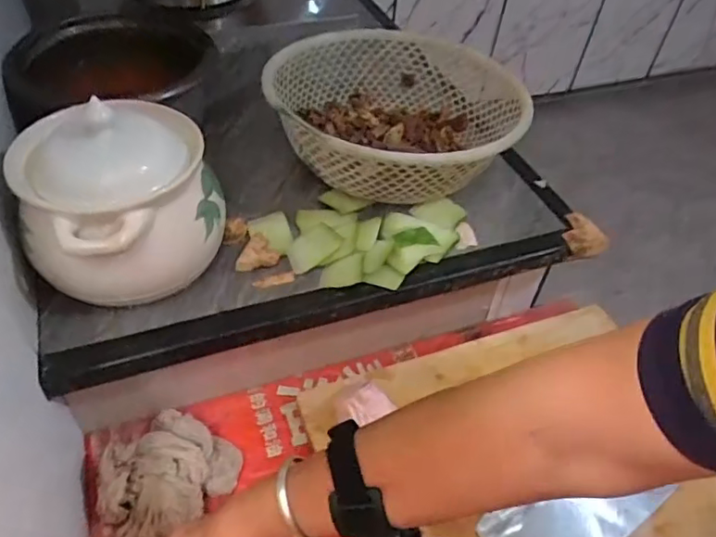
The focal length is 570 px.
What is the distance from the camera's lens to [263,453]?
573mm

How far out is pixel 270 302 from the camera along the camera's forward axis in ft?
1.760

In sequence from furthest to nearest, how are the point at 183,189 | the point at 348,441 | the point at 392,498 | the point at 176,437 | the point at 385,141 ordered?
the point at 385,141 > the point at 176,437 > the point at 183,189 > the point at 348,441 > the point at 392,498

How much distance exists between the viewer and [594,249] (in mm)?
627

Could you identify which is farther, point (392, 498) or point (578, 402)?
point (392, 498)

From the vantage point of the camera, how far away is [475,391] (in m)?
0.328

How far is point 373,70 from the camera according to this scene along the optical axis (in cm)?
77.0

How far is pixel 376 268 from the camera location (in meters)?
0.561

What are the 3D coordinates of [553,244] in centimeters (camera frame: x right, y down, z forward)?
(21.1, -2.6, 62.0)

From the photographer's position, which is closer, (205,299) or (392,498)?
(392,498)

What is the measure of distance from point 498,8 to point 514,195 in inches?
79.49

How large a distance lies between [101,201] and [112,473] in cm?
24.6

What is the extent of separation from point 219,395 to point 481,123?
458mm

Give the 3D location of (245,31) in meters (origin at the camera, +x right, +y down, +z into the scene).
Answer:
(-0.182, -0.383, 0.930)

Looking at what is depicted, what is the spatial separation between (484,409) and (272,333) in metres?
0.260

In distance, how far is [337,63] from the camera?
2.453 feet

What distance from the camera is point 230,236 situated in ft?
1.879

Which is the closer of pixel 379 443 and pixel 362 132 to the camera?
pixel 379 443

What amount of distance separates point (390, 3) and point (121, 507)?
195.8 cm

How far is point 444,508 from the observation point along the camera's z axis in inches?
12.96

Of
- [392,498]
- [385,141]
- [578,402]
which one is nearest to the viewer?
[578,402]

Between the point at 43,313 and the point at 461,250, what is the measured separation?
40.6 cm

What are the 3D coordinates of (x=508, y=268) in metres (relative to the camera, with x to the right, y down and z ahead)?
(0.157, 0.000, 0.599)
